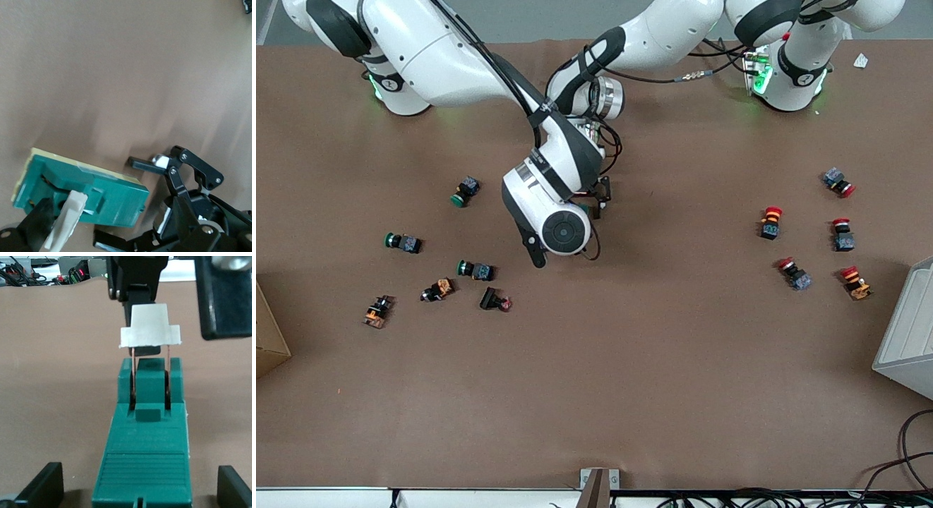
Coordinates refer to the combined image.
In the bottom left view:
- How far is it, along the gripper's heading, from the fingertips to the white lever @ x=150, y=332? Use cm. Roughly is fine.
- 2 cm
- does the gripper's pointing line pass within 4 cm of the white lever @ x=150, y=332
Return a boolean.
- false
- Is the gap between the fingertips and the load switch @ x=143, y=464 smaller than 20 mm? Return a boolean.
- false
